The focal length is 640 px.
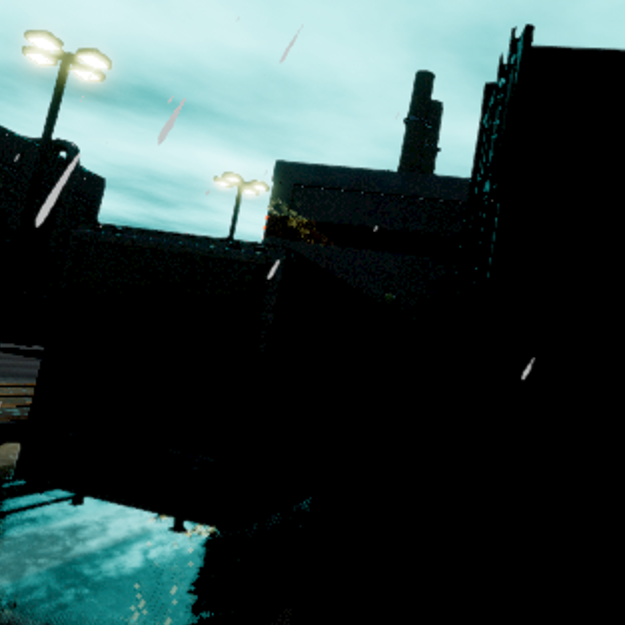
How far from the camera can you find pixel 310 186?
2770 centimetres

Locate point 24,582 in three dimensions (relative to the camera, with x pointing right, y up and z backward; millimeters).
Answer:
(-3163, -2989, -7894)

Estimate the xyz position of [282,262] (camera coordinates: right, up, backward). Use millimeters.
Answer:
(-265, 557, -6702)

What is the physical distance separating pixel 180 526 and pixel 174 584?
2139mm

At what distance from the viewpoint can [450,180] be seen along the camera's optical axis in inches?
1003

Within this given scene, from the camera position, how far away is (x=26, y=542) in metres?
9.22

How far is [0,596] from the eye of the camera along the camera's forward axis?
24.4 ft

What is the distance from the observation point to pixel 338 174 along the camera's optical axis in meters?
27.1

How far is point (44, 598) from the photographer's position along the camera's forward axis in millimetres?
7531

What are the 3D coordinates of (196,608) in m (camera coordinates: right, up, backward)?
(-1.25, -3.32, -7.74)

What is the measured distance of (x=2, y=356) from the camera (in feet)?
134

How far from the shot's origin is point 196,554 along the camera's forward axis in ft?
31.6

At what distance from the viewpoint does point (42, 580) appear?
8016 millimetres
